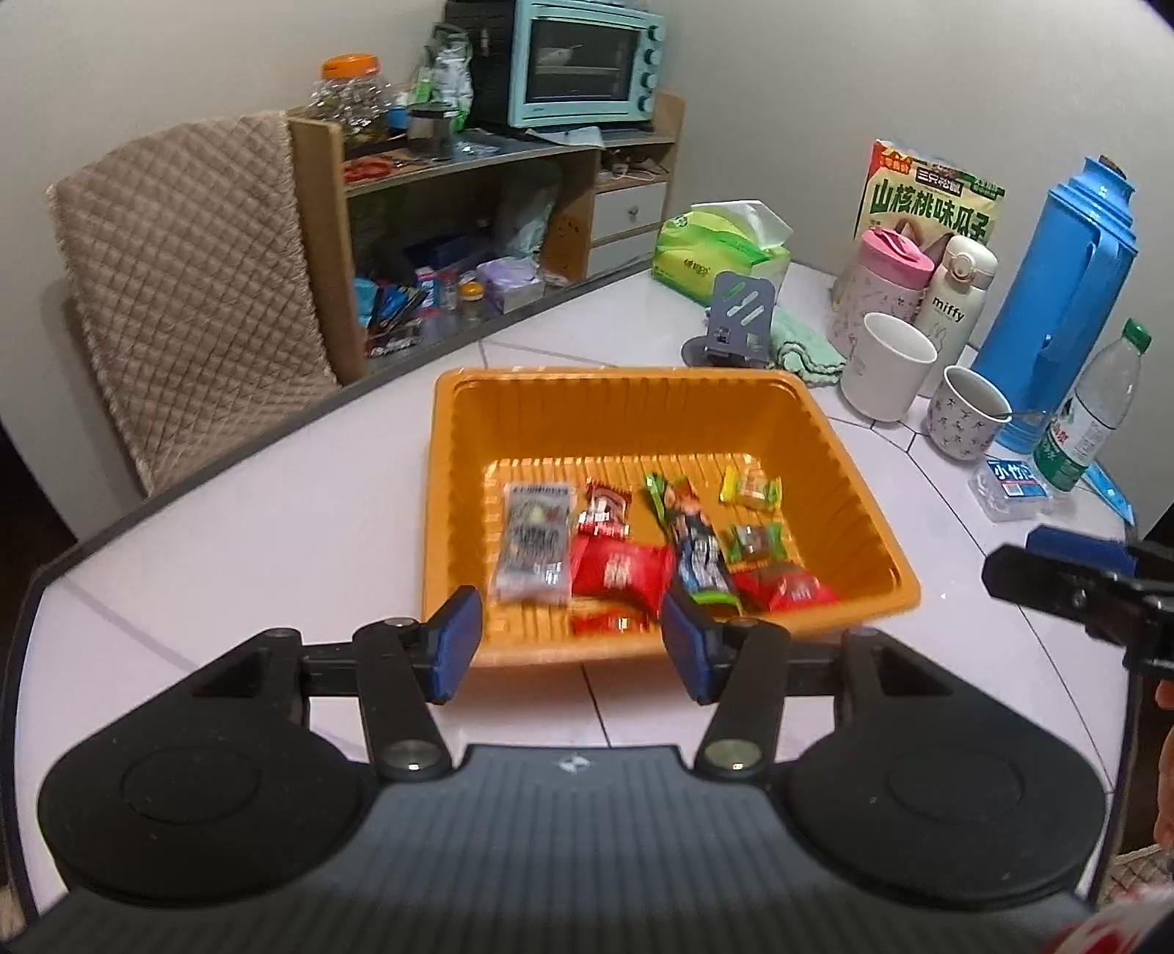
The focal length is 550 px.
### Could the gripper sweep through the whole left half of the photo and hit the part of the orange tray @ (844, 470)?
No.

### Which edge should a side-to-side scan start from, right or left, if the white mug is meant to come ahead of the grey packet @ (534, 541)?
Right.

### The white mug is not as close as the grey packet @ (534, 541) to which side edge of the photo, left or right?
Left.

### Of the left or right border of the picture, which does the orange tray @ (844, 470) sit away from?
Left.

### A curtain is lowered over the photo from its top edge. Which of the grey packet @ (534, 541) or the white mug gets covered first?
The white mug.

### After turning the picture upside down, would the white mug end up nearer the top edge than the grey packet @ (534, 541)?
No.

